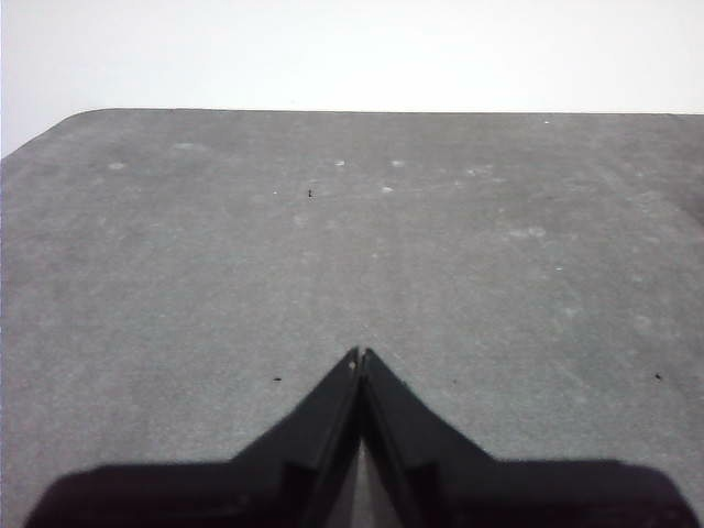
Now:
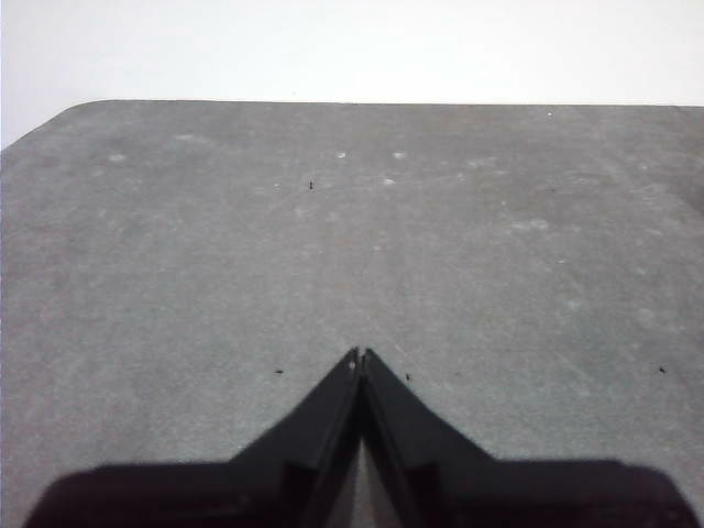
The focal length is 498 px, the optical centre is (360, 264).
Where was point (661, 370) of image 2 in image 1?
[657, 376]
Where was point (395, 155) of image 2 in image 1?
[393, 163]
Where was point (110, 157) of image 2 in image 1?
[110, 166]
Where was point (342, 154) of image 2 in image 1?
[341, 162]
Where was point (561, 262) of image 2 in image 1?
[558, 269]
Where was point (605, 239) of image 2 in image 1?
[602, 246]
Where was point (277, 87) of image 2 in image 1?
[276, 96]
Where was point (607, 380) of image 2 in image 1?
[604, 386]
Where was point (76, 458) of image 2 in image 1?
[75, 465]
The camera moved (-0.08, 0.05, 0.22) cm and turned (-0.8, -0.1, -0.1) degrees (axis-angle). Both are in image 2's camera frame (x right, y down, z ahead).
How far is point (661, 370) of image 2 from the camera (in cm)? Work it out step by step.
Same point in image 1: (657, 376)
Lens distortion: small
Corrected for the turn = (657, 376) rotated by (0.8, 0.1, 0.1) degrees = (657, 369)
Shift in x = 657 - 661 = -4 px, too small to triangulate
Depth by eye ≈ 28.7 cm
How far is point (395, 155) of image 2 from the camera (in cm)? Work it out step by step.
Same point in image 1: (393, 163)
Lens distortion: small
Corrected for the turn = (393, 163) rotated by (0.8, 0.1, 0.1) degrees = (394, 156)
Shift in x = 394 - 395 = -1 px, too small to triangulate
Depth by eye ≈ 54.7 cm
